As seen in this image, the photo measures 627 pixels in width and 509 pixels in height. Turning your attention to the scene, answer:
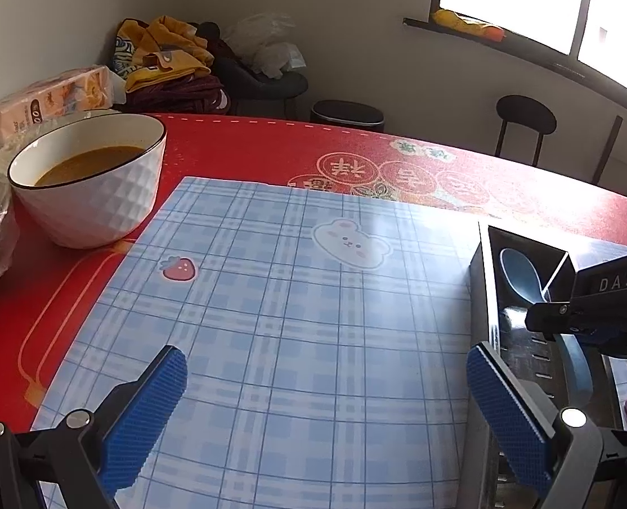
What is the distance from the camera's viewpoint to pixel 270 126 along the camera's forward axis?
0.478m

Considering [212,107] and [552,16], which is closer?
[212,107]

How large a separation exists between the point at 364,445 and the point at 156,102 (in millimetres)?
653

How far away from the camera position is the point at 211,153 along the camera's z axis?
1.284 feet

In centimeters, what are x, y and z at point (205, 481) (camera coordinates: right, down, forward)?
(-5.2, 10.7, 13.3)

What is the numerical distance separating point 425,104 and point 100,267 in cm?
116.0

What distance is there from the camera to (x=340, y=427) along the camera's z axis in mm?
164

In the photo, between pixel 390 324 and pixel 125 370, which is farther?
pixel 390 324

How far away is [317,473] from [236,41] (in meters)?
1.007

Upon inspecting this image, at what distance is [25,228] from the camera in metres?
0.253

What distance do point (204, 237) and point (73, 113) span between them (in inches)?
15.49

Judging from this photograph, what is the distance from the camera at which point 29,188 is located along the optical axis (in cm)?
17.8

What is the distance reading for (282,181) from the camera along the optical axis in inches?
13.90

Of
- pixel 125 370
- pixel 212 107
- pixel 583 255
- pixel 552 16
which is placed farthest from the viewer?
pixel 552 16

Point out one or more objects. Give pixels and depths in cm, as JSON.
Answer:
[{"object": "red tabletop", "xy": [237, 154], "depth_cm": 39.3}]

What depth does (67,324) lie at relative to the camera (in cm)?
18.6

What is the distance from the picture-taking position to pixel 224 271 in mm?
244

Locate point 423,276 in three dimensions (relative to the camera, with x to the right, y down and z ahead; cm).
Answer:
(8.5, 1.7, 26.0)
